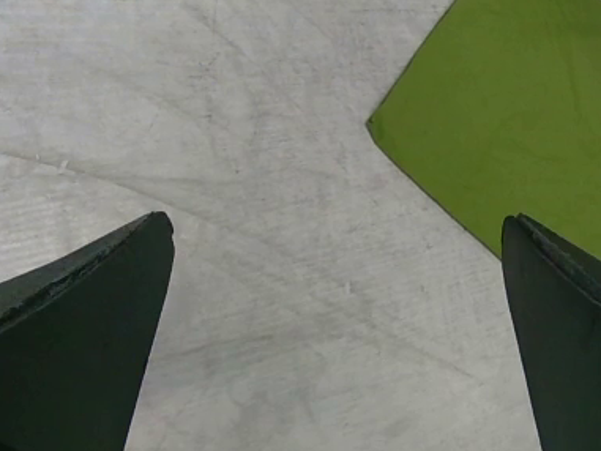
The distance between the lens and the lime-green square paper napkin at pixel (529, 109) is 0.354 m.
The arm's lateral step to align the jaws with the lime-green square paper napkin is 0.099 m right.
